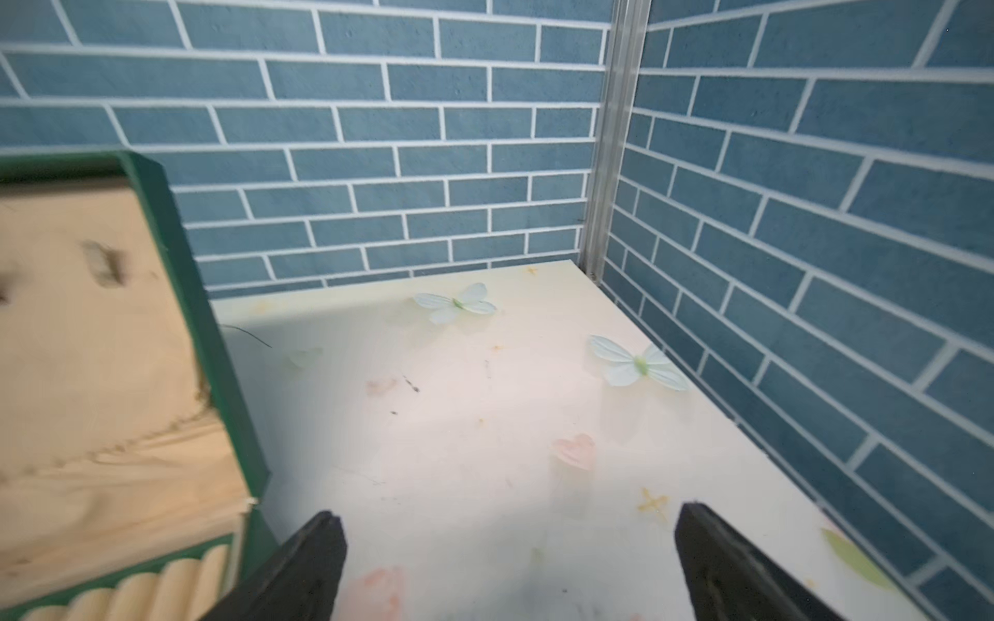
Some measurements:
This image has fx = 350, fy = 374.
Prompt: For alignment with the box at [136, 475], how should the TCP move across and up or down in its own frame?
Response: left by 18.6 cm, then down by 5.5 cm

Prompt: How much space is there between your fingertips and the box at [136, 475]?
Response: around 20.4 cm

